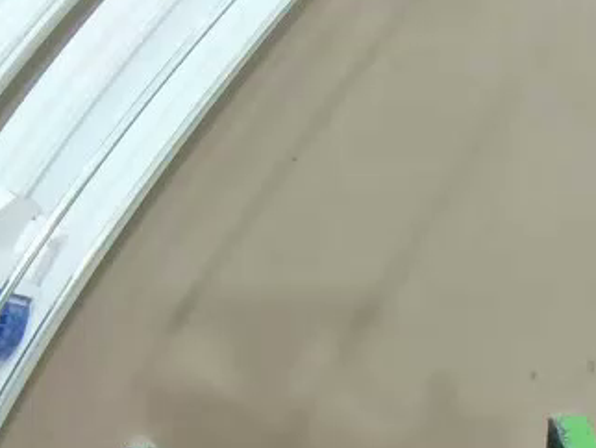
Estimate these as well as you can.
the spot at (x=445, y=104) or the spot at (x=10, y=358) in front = The spot at (x=10, y=358).
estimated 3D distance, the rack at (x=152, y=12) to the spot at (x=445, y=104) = 5.0 inches.
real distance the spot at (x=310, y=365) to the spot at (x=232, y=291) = 1.6 inches.
